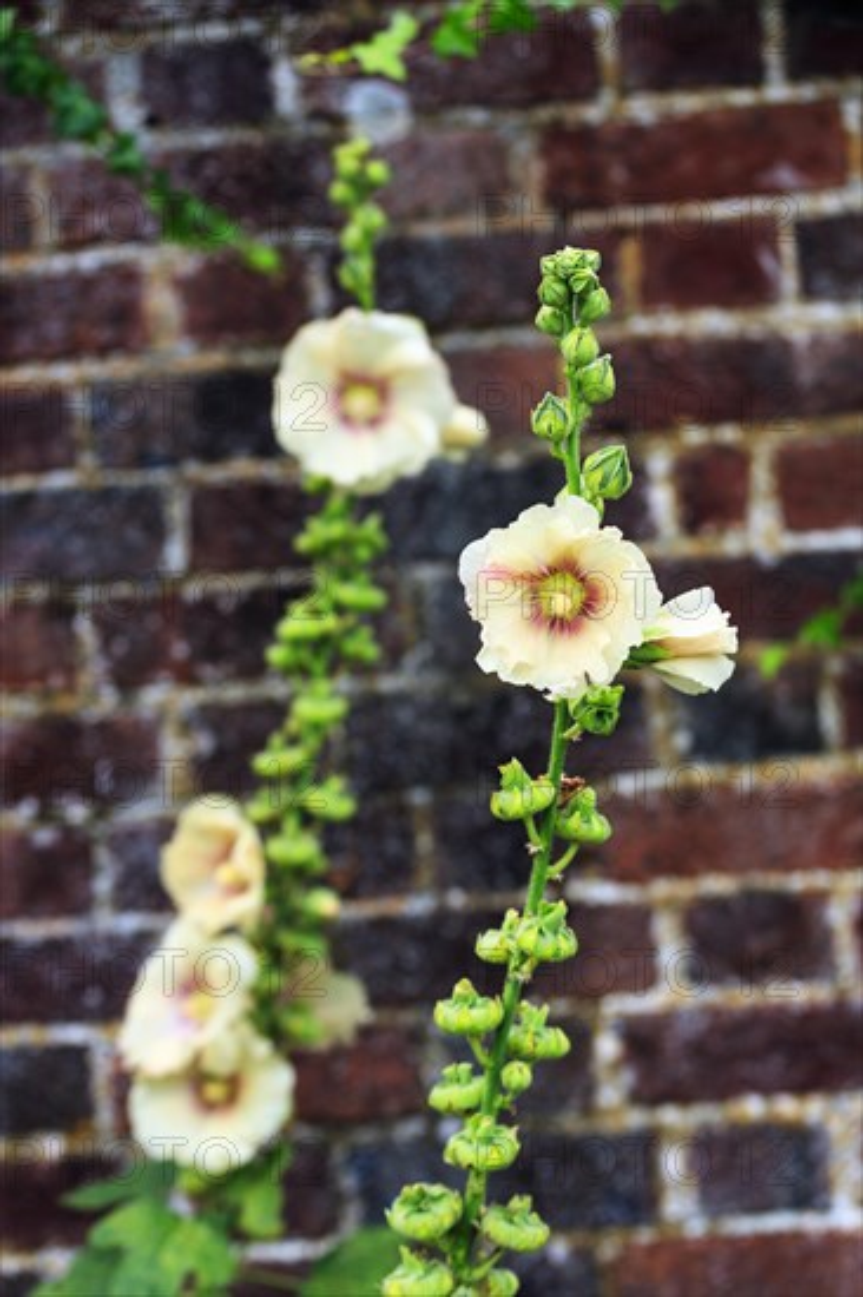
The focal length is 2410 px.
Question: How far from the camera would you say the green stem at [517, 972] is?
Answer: approx. 115.8 centimeters

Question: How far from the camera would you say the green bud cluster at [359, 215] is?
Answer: approx. 152.9 centimeters

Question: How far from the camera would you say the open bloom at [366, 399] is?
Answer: approx. 154.0 centimeters

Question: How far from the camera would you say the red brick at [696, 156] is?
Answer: approx. 164.8 centimeters

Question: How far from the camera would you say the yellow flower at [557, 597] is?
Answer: approx. 116.0 centimeters

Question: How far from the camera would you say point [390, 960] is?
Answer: approx. 164.7 centimeters

